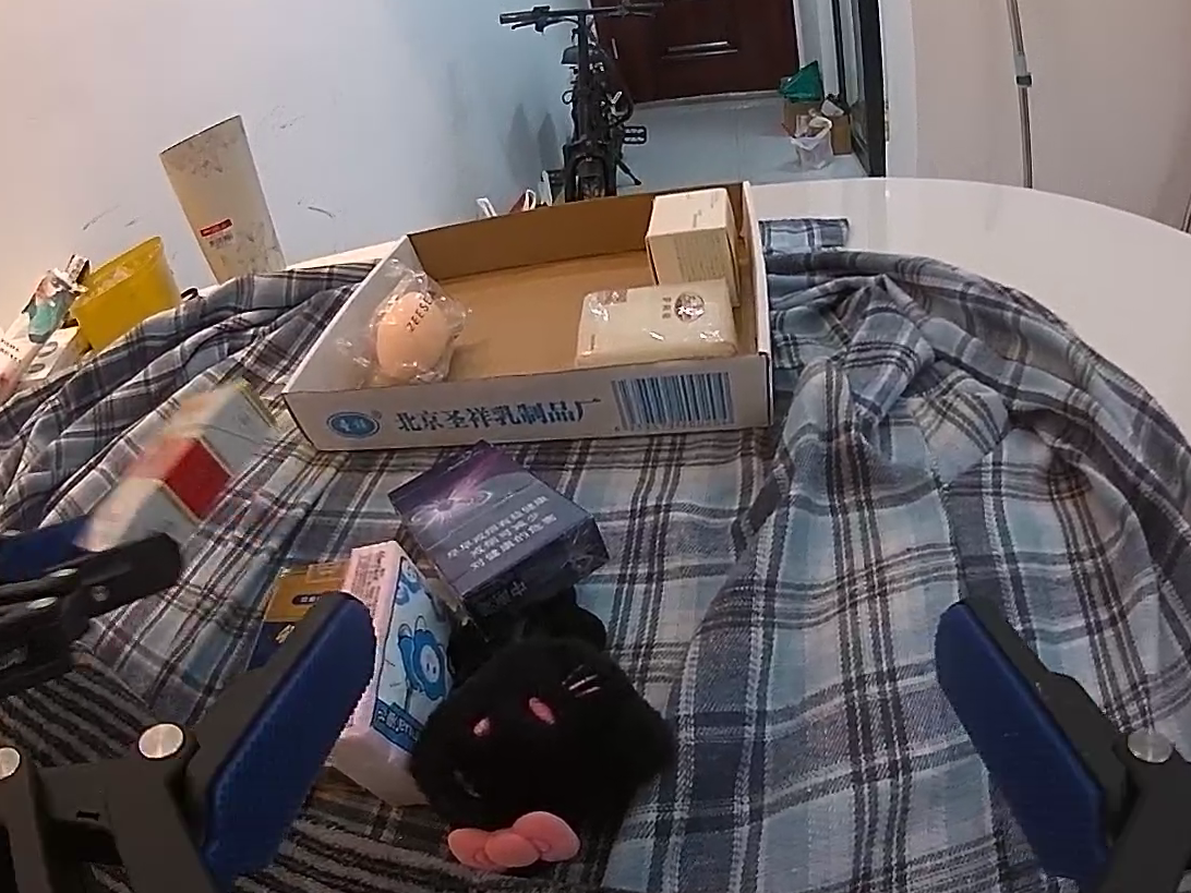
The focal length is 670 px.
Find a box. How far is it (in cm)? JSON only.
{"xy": [503, 535], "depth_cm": 21.2}
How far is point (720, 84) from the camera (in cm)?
380.1
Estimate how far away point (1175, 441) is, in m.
0.20
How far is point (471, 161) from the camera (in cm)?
197.5
